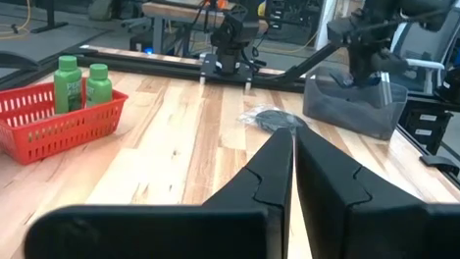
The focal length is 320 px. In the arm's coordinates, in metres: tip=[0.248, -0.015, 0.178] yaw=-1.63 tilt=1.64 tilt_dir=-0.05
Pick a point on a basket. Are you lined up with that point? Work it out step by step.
Basket: at (34, 132)
Spot straight below the gripper: below the image
Gap right in the image: about -0.261 m
Gap up in the image: about 0.234 m
Image right, in the arm's axes = (cos(yaw), sin(yaw)) = (cos(-1.63), sin(-1.63)) = (-0.059, -0.998)
Image up, in the arm's axes = (-sin(yaw), cos(yaw)) = (0.998, -0.059)
Move = gap right * image right + gap up * image up = -0.261 * (-0.059, -0.998) + 0.234 * (0.998, -0.059) = (0.249, 0.247) m
Target = tip + move = (0.248, -0.015) + (0.249, 0.247) = (0.497, 0.232) m
Length of the move = sqrt(0.249^2 + 0.247^2) = 0.351 m
Lined up (within 0.02 m)? 0.351 >= 0.02, so no
